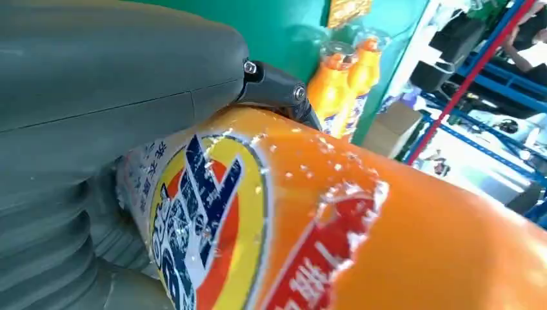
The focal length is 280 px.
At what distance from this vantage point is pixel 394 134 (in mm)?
927

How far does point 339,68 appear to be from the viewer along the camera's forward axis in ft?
1.452
